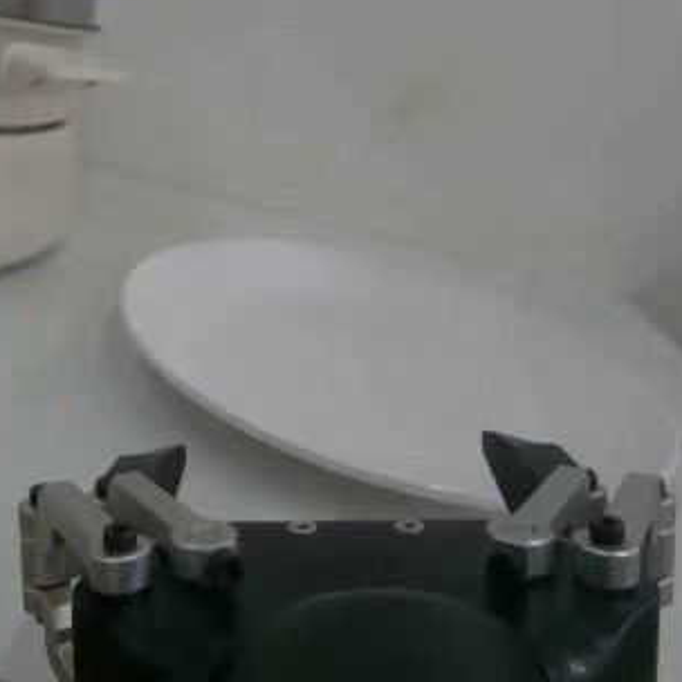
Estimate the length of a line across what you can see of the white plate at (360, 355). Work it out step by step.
Physical size: about 29.5 cm
Opposite edges: (129, 283), (676, 465)
Apparent size = sqrt((676 - 129)^2 + (465 - 283)^2) = 576 px
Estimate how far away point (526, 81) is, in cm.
71.6
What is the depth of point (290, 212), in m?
0.762
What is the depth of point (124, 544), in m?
0.146
